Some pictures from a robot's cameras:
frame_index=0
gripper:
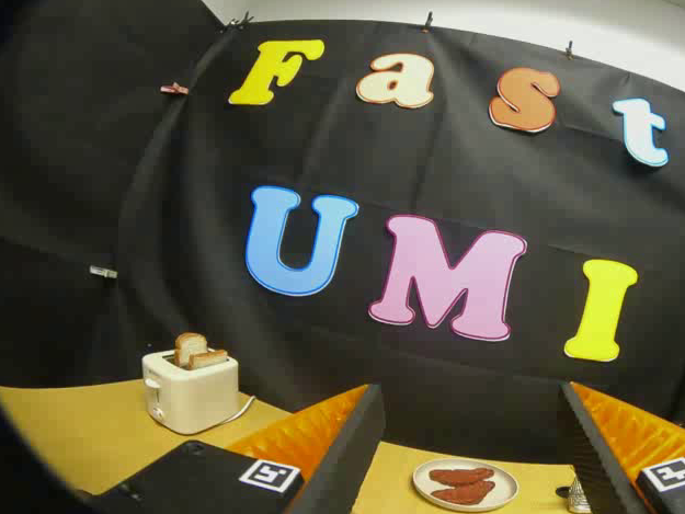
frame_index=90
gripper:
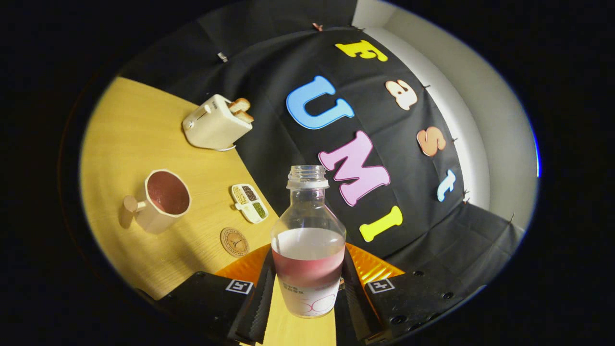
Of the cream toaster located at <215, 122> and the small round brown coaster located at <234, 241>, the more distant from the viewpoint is the cream toaster.
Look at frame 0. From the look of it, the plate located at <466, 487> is 521 millimeters from the camera.
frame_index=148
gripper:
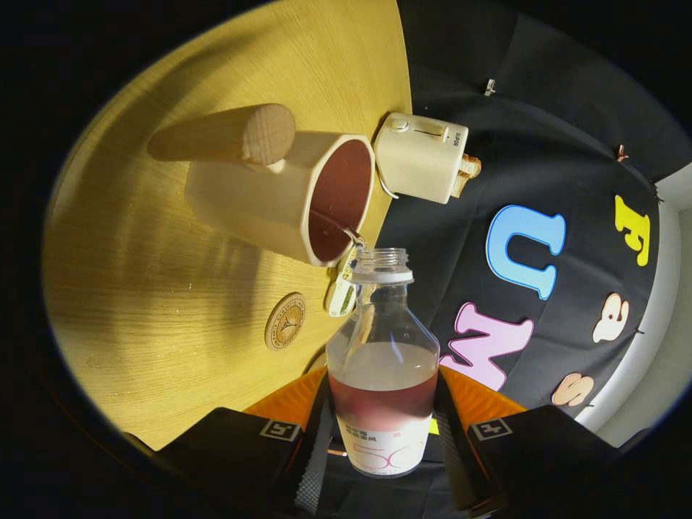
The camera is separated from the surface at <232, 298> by 197 millimeters.
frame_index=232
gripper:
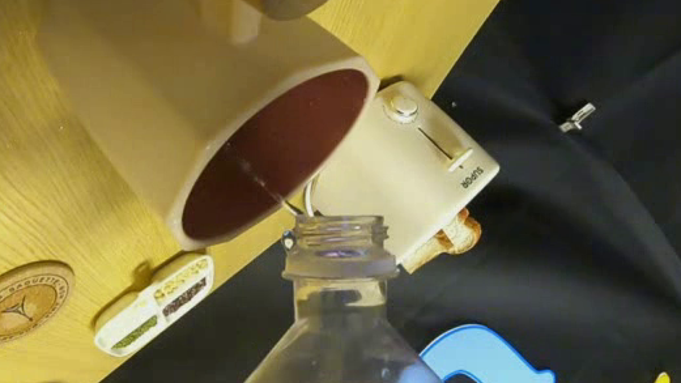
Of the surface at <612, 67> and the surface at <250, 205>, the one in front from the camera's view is the surface at <250, 205>.
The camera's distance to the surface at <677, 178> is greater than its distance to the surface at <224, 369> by 194 millimeters.
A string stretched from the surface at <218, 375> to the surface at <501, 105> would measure 960 millimeters.
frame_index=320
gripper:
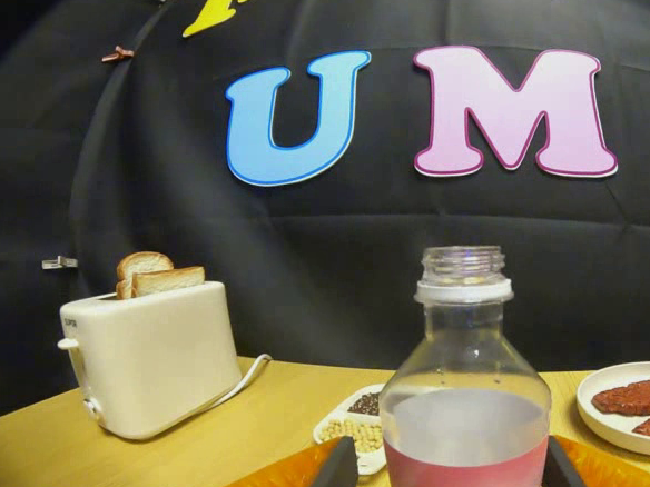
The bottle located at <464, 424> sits 87 millimeters from the camera.
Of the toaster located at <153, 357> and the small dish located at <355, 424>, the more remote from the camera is the toaster.
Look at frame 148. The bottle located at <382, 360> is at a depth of 97 millimeters.
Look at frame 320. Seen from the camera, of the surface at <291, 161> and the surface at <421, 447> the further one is the surface at <291, 161>.
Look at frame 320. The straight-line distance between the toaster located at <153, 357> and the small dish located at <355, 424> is 233 millimeters.
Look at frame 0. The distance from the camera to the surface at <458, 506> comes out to 453 millimeters.
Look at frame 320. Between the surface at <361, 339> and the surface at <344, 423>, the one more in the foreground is the surface at <344, 423>.
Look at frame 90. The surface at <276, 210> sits 796 millimeters from the camera.
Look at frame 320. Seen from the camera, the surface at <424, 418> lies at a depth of 94 millimeters.
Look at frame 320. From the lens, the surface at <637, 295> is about 421 millimeters away.
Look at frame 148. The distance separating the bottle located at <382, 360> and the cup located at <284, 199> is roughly 88 millimeters.
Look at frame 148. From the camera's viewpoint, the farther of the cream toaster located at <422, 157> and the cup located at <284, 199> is the cream toaster.
